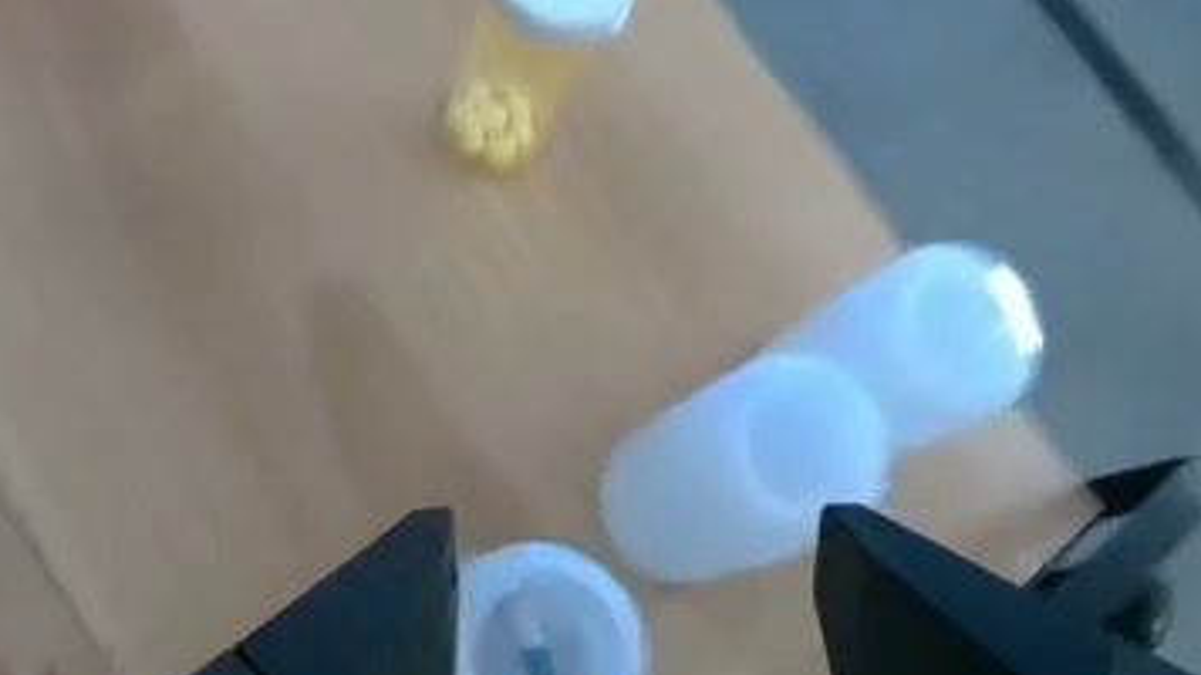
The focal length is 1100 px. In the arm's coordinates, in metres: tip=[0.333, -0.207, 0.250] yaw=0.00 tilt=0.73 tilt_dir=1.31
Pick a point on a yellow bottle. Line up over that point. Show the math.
Yellow bottle: at (527, 32)
Spot straight below the gripper: (473, 645)
Offset right in the picture ≈ -0.004 m
Offset up in the picture ≈ 0.098 m
Picture right, in the arm's axes = (cos(yaw), sin(yaw)) = (cos(0.00), sin(0.00)) = (1.000, 0.000)
Picture up, in the arm's axes = (-sin(yaw), cos(yaw)) = (0.000, 1.000)
Move = offset right · picture right + offset up · picture up = -0.004 · (1.000, 0.000) + 0.098 · (0.000, 1.000) = (-0.004, 0.098) m
Goal = tip + move = (0.333, -0.207) + (-0.004, 0.098) = (0.329, -0.109) m
Distance to move = √((-0.004)² + 0.098²) = 0.098 m
Lined up already (within 0.02 m)? 0.098 ≥ 0.02, so no
